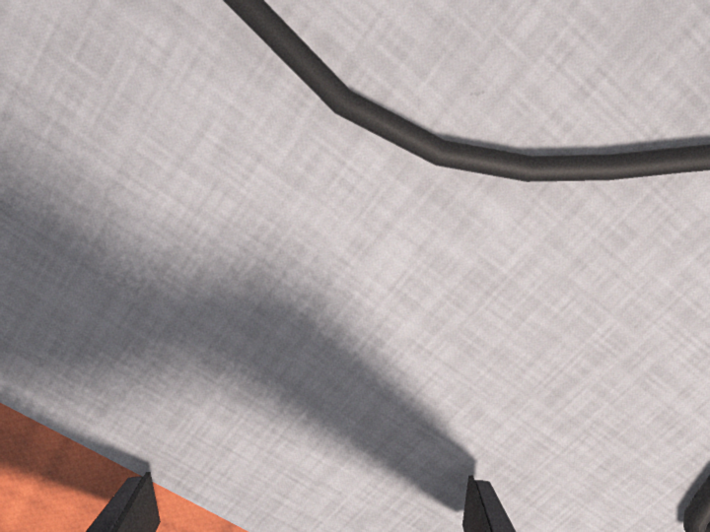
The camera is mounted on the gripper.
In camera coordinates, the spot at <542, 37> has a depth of 3 inches.
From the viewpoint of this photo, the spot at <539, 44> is 3 inches away.
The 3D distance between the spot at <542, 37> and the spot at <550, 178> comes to 1 inch.
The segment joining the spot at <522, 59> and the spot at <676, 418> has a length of 3 inches.
